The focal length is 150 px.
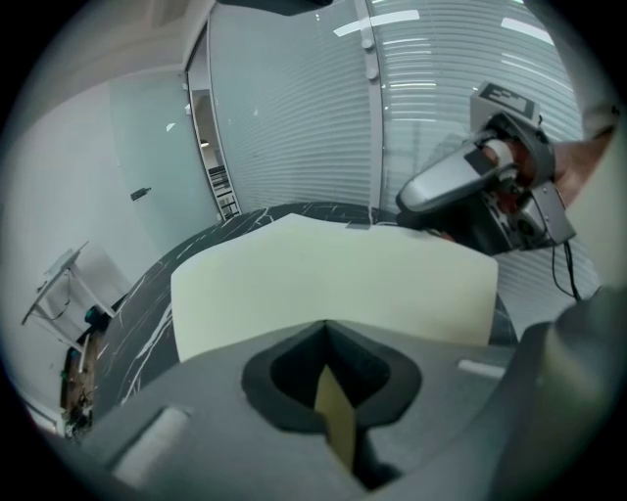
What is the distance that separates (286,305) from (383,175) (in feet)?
1.477

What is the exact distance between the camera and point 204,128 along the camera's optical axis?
2573 mm

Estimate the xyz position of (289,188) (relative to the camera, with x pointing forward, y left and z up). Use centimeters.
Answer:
(68.6, 14.3, 29.4)

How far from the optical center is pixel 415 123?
27.3 centimetres

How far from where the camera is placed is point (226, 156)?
0.877m

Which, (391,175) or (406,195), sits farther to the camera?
(391,175)

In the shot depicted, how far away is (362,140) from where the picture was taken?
381 millimetres

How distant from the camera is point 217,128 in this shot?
0.770 metres

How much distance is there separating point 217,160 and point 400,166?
594.2 centimetres

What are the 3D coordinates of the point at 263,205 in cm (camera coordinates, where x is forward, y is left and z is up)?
(91.5, 36.4, 27.8)

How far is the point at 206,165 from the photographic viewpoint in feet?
4.665

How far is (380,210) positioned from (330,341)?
1.419 ft

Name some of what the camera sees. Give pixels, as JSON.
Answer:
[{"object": "table", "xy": [138, 314]}]

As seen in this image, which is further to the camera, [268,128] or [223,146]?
[223,146]

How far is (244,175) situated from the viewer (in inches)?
34.10

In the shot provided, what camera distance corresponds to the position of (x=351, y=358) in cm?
6.9

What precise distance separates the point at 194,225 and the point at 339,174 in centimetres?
189.4

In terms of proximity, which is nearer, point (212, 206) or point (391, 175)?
point (391, 175)
